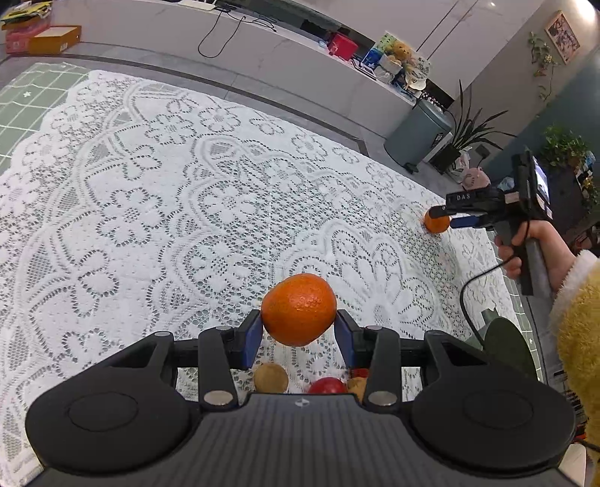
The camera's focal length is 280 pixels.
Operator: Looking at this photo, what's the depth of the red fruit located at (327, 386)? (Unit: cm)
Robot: 19.8 cm
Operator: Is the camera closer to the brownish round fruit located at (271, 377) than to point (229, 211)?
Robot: Yep
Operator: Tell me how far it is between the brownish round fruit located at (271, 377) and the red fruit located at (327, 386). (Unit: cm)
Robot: 4.7 cm
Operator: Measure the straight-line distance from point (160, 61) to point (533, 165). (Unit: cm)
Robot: 158.9 cm
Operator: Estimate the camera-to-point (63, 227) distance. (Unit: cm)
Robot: 17.6 cm
